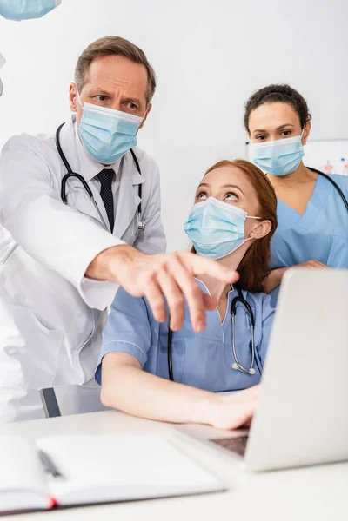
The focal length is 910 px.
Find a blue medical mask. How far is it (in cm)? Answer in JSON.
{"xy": [216, 227], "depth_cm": 210.2}
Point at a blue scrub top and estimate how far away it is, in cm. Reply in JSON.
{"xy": [190, 344], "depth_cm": 200.9}
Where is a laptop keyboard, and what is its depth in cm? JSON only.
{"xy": [232, 444], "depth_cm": 148.9}
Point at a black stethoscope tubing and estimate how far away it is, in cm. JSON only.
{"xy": [85, 183], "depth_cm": 216.0}
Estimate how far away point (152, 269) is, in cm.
142.9
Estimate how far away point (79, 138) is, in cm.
225.2
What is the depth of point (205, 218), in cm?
211.0
